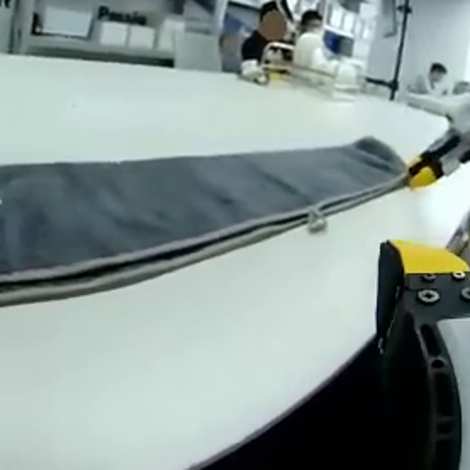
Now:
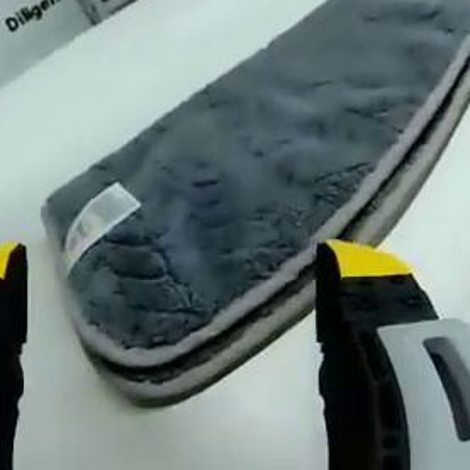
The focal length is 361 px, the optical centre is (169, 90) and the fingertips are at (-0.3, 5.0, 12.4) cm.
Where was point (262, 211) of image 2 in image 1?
[60, 240]
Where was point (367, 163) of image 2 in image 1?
[129, 249]
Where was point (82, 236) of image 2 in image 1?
out of view
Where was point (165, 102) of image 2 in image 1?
[34, 153]
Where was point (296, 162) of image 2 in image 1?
[94, 230]
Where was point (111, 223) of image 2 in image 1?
out of view
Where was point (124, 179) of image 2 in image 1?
out of view
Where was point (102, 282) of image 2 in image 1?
out of view
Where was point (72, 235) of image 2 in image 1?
out of view
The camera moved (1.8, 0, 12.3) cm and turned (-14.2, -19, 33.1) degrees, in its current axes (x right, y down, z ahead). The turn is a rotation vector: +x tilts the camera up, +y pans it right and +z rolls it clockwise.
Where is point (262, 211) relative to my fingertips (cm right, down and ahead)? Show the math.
Match in image 1: (60, 240)
Lens distortion: too large to triangulate
Estimated depth ≈ 14.6 cm
Right of the camera ≈ 4.0 cm
Down from the camera ≈ 5.2 cm
From the fingertips = (right, down, depth) - fingertips = (4.0, 5.2, 14.6) - (-0.3, 5.0, 12.4) = (4.3, 0.2, 2.2) cm
Between the fingers? no
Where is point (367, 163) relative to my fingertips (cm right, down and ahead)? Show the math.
Match in image 1: (129, 249)
Lens distortion: too large to triangulate
Estimated depth ≈ 13.9 cm
Right of the camera ≈ 8.7 cm
Down from the camera ≈ 3.2 cm
From the fingertips = (right, down, depth) - fingertips = (8.7, 3.2, 13.9) - (-0.3, 5.0, 12.4) = (9.0, -1.8, 1.5) cm
Between the fingers? no
